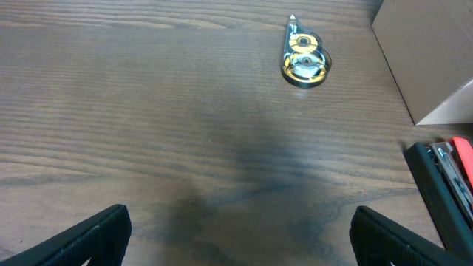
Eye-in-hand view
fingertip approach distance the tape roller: 16.3 cm
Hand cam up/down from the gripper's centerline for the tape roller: Up
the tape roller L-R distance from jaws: Right 6.5 cm
